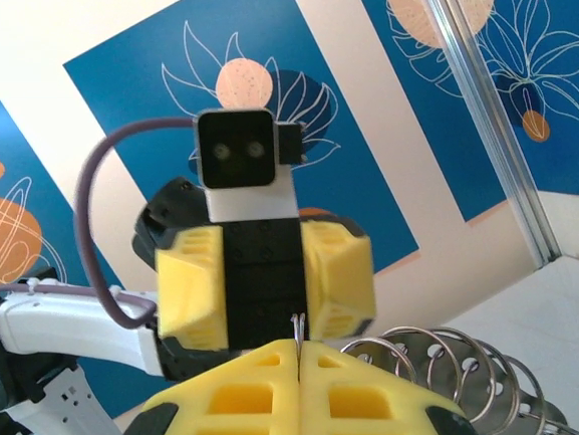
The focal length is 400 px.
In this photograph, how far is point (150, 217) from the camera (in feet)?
0.924

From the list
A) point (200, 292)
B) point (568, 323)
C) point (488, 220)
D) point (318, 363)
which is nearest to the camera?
point (318, 363)

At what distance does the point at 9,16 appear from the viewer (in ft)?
2.181

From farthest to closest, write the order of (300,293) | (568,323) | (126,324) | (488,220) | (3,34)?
(488,220) > (3,34) > (568,323) > (126,324) > (300,293)

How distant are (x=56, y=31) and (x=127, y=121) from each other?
0.605ft

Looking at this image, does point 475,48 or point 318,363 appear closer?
point 318,363

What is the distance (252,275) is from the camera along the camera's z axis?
206 mm

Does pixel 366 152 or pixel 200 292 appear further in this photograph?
pixel 366 152

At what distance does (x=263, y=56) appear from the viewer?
71.0cm

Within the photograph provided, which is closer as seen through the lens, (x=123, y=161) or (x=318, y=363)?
(x=318, y=363)

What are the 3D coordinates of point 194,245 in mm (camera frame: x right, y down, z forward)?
(-40, 12, 168)

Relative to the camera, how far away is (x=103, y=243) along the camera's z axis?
0.733 m

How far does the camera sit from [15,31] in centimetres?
66.9

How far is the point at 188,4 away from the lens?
0.686 metres

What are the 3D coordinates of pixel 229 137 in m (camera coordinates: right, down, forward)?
(-0.031, -0.042, 0.205)

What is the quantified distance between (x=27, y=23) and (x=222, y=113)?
678 mm

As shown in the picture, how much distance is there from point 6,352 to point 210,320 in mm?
353

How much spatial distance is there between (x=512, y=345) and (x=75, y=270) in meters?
0.765

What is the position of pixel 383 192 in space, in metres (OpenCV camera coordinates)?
(0.184, -0.049, 0.766)

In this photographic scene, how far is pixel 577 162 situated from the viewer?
24.45 inches

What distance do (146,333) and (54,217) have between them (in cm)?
51.8

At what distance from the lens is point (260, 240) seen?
209 mm

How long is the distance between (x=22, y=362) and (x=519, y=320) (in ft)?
2.285
